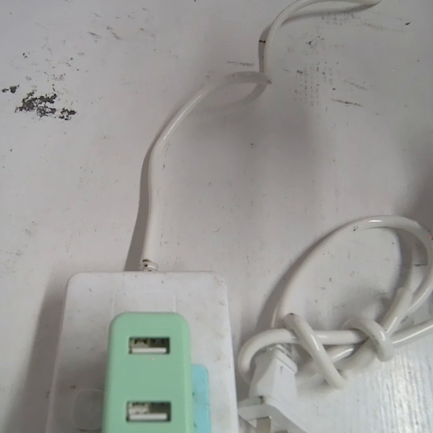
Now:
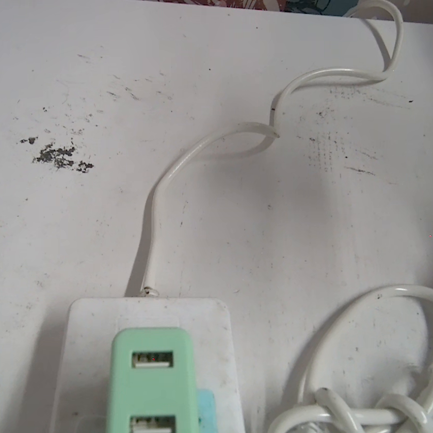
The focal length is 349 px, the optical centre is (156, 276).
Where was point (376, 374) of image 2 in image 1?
[347, 301]
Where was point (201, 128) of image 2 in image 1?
[185, 66]
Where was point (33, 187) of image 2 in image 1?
[17, 137]
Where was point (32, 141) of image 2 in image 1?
[14, 89]
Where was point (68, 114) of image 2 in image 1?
[49, 59]
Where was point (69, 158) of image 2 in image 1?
[52, 105]
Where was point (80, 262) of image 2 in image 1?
[66, 209]
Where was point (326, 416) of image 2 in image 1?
[293, 338]
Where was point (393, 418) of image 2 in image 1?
[355, 338]
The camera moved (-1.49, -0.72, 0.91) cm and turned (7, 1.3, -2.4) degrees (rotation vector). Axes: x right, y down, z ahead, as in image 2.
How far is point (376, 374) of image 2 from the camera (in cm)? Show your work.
Same point in image 1: (347, 301)
Lens distortion: small, but non-square pixels can throw off triangulation
Estimated depth ≈ 18.0 cm
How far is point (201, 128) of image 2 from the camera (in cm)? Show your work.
Same point in image 1: (185, 66)
Lens distortion: small, but non-square pixels can throw off triangulation
Estimated depth ≈ 29.0 cm
